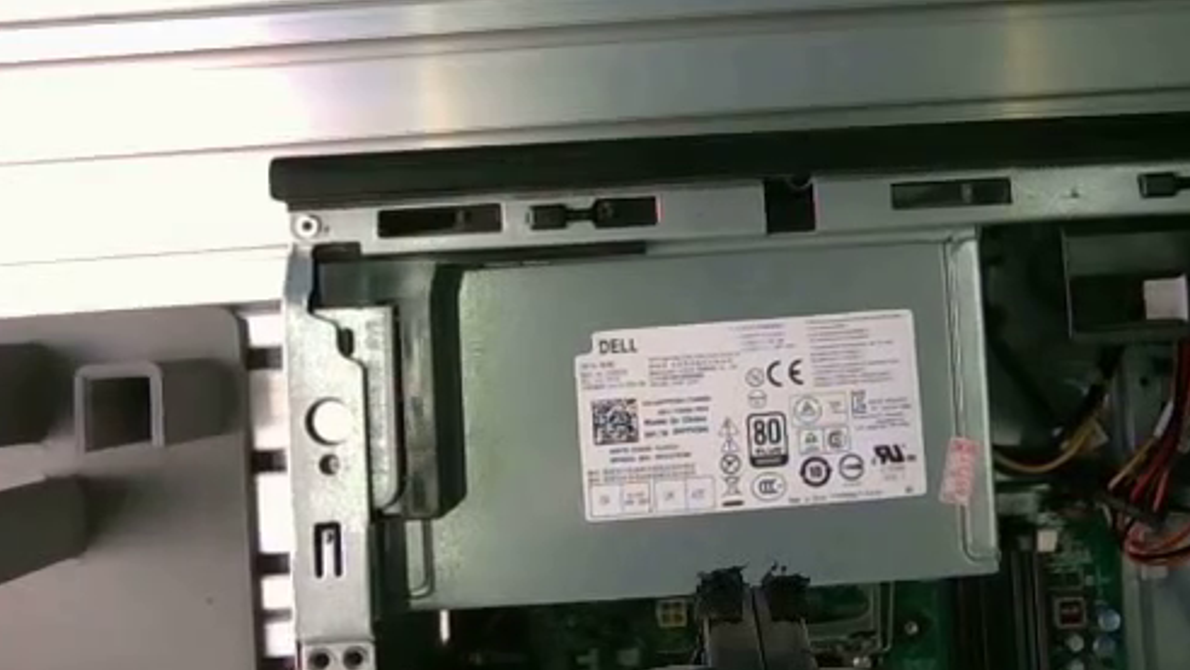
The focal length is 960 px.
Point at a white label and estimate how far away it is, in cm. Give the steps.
Location: (753, 414)
Edge pixels: (578, 428), (918, 403)
Size in pixels = √((918 - 578)² + (428 - 403)²) = 341 px
Real size ≈ 7.7 cm
Distance = focal length × real size / size in pixels = 960 × 7.7 / 341 = 21.7 cm
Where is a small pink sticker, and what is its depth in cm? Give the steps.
Location: (963, 468)
Edge pixels: (955, 504), (966, 438)
Size in pixels = √((966 - 955)² + (504 - 438)²) = 67 px
Real size ≈ 1.5 cm
Distance = focal length × real size / size in pixels = 960 × 1.5 / 67 = 21.5 cm
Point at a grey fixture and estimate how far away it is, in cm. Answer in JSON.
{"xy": [88, 492], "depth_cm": 35.9}
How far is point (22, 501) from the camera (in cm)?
32.9
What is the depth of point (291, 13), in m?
0.375
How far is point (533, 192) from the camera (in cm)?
20.6
